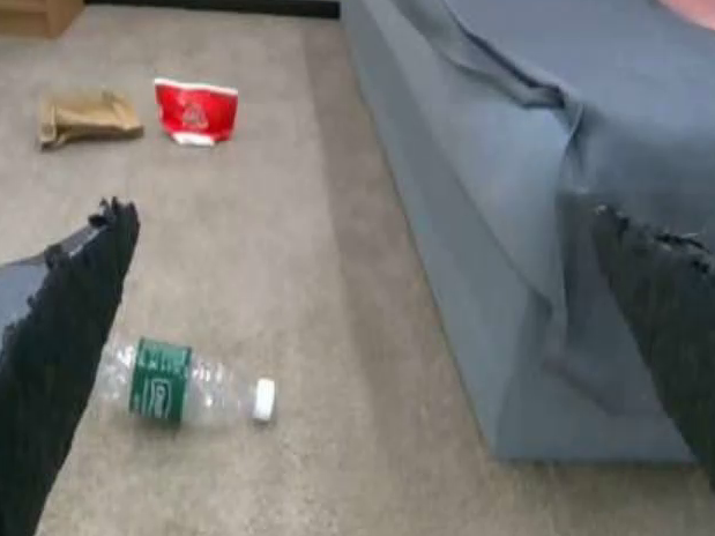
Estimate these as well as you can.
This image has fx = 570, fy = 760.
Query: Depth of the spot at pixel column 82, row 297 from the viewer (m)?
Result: ~0.089 meters
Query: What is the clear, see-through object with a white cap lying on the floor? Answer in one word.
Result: Bottle
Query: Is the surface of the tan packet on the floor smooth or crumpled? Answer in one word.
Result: Crumpled
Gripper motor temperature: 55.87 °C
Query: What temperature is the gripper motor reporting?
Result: The gripper motor is reporting 55.87 °C.
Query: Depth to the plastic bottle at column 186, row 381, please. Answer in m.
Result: ~0.567 meters
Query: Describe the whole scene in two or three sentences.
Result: A clear plastic bottle, a red and white packet and a crumpled brown packet lie on a grey-beige floor. To the right is a large piece of furniture draped in grey-blue fabric. Dark, rough-edged gripper fingers reach in from both sides of the view.
